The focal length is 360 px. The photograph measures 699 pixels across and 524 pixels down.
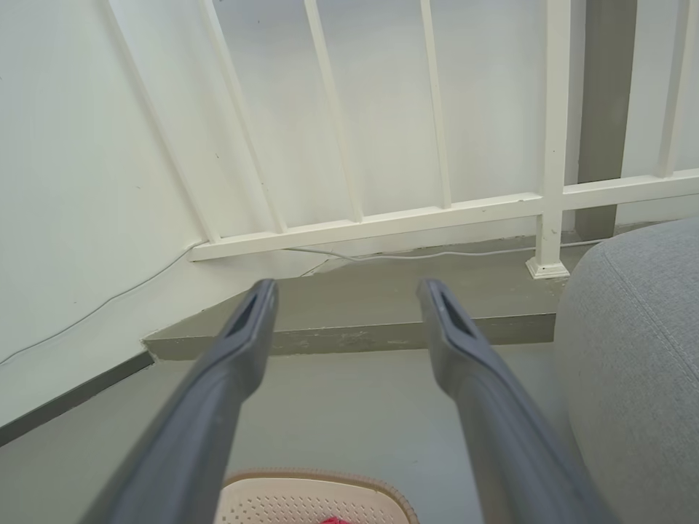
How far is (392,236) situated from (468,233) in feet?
0.689

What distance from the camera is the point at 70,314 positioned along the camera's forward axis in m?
0.798

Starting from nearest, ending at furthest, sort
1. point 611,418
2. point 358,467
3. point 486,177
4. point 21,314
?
point 611,418 → point 358,467 → point 21,314 → point 486,177

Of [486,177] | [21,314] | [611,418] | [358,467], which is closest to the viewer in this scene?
[611,418]

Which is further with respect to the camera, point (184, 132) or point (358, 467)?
point (184, 132)

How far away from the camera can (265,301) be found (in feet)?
0.314

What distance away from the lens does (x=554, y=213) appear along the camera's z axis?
722mm

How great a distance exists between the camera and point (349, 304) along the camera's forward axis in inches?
33.70

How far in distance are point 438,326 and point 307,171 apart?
0.980 meters

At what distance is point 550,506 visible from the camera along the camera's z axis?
0.170ft

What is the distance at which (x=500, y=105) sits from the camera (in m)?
0.877

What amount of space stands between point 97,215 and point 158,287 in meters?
0.228

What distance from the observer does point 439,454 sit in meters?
0.566

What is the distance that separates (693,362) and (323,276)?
0.821m

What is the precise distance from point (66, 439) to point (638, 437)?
1.032 m

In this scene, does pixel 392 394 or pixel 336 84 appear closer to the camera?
pixel 392 394

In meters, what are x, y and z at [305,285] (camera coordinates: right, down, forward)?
(-0.122, 0.067, 0.990)

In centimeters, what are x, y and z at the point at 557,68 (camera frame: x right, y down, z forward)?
(35.6, -33.3, 60.7)

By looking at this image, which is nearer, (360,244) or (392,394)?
(392,394)

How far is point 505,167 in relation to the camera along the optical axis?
0.947m

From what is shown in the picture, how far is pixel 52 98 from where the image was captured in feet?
2.195

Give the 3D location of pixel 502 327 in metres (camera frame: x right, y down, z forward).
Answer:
(0.302, 0.129, 0.712)

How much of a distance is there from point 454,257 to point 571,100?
46.1 cm
